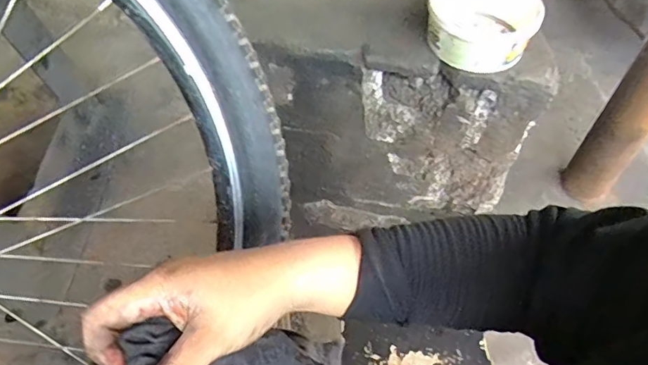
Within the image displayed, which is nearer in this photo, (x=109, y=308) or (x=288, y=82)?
(x=109, y=308)

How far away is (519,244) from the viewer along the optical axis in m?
0.333

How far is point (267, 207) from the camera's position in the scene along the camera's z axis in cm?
46.5

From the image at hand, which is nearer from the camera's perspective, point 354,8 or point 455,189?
point 354,8

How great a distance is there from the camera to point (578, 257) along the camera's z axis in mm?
303

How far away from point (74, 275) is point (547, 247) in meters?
0.585

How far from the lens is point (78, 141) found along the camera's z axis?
30.16 inches

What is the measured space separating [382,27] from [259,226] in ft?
2.180

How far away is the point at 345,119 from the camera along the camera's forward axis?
3.475 ft

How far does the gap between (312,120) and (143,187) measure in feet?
1.433

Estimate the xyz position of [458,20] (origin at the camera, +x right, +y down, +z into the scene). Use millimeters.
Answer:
(258, -306, 962)

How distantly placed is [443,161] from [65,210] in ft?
2.417

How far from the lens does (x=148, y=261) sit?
67.6 cm

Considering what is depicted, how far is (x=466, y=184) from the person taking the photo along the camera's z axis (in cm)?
111.5

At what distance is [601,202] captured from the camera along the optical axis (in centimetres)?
149.1

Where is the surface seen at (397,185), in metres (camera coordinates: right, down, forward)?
(0.178, 0.010, 1.182)

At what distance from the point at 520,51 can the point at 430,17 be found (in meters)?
0.173

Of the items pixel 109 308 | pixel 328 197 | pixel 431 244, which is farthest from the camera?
pixel 328 197

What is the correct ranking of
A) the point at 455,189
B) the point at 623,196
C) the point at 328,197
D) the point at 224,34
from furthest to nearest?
1. the point at 623,196
2. the point at 328,197
3. the point at 455,189
4. the point at 224,34

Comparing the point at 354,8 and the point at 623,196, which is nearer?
the point at 354,8

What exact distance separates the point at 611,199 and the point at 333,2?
1129 millimetres

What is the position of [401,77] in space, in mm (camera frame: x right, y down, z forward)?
(152, -200, 972)

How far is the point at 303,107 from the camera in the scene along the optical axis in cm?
106.5
